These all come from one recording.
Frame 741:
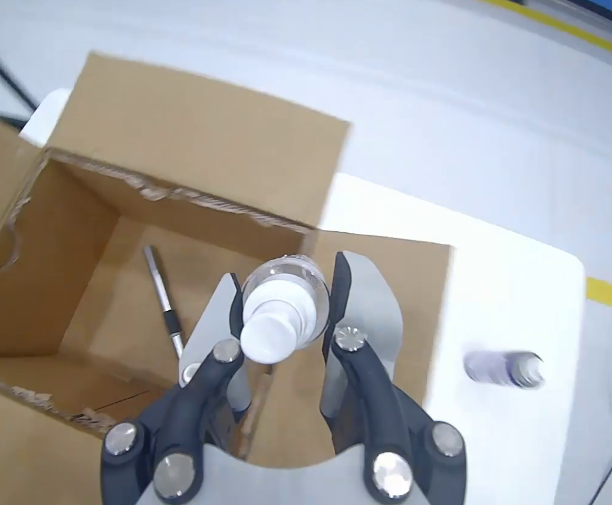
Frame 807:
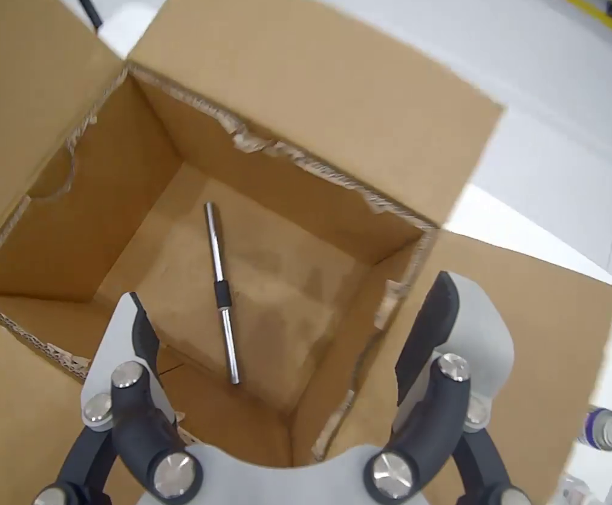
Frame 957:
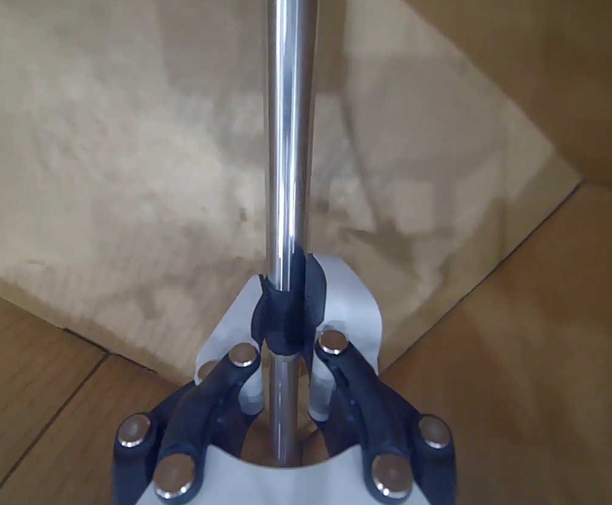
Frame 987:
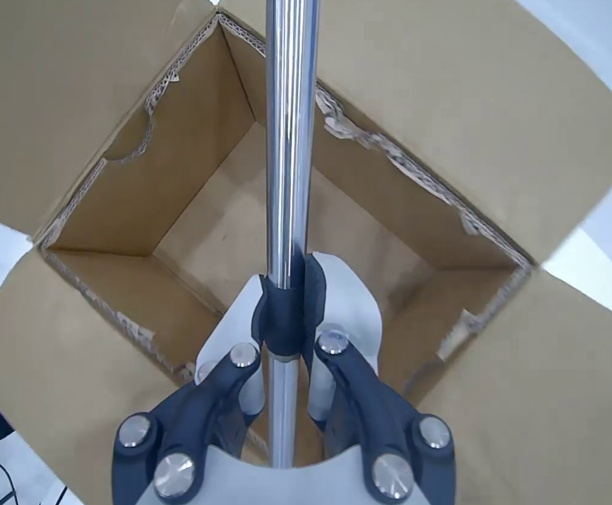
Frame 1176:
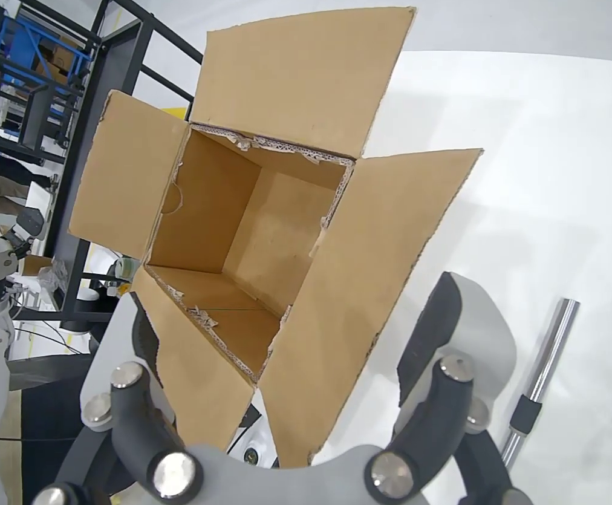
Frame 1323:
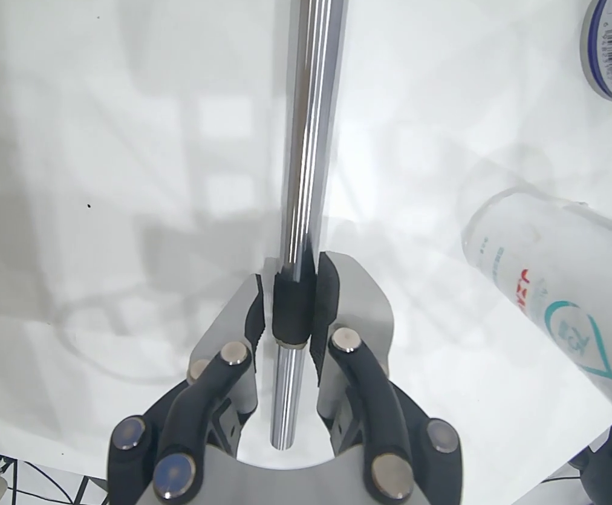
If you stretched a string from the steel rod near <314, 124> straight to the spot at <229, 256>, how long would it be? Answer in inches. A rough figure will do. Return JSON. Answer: {"answer_in": 3}
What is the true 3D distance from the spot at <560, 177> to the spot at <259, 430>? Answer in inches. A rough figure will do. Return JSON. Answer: {"answer_in": 8}
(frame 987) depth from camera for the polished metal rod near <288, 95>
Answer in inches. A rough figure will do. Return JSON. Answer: {"answer_in": 3}
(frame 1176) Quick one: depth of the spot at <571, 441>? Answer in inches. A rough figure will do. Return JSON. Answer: {"answer_in": 10}
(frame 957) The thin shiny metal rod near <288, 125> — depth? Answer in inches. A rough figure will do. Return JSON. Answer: {"answer_in": 3}
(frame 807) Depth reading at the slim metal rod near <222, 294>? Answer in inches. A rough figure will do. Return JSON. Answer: {"answer_in": 13}
